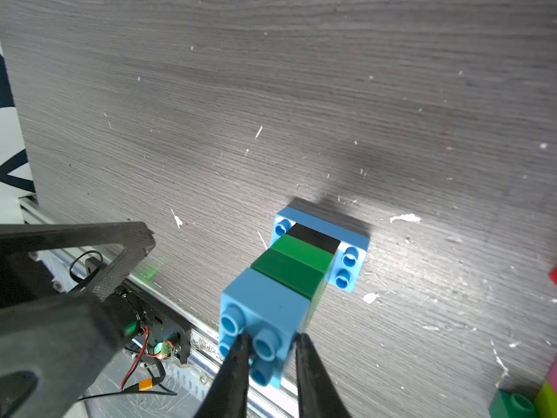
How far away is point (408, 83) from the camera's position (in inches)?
4.96

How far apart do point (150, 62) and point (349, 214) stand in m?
0.204

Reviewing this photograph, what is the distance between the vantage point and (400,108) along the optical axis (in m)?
0.130

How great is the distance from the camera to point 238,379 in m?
0.070

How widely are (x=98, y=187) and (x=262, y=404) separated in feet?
1.018

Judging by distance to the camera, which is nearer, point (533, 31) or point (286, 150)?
point (533, 31)

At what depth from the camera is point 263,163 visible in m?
0.178

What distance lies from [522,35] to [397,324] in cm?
16.1

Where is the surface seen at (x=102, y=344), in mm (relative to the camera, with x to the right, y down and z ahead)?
(-48, 34, 63)

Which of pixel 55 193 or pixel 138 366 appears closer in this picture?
pixel 138 366

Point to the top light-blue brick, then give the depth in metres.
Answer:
[262,311], 0.090 metres

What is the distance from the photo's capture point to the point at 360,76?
0.443 feet

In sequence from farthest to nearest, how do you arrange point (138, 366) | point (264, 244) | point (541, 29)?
point (138, 366), point (264, 244), point (541, 29)

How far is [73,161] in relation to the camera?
0.995 ft

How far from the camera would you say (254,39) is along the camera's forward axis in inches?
6.15

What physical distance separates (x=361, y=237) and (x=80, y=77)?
320 millimetres

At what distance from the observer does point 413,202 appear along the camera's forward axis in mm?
140

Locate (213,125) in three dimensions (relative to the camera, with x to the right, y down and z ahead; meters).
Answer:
(-0.052, -0.063, 0.189)
